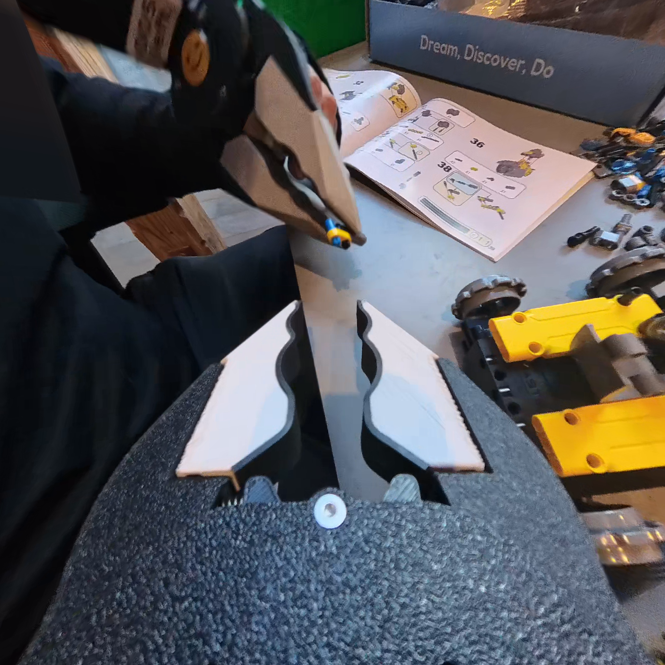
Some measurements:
1. Depth to pixel (516, 269), please.
20 cm
2. which one closer to camera, pixel (454, 31) or pixel (132, 50)?
pixel (132, 50)
3. how much behind pixel (372, 327) is pixel (17, 565)
3 cm
4. Estimate how far from the lens pixel (476, 100) is.
30 cm
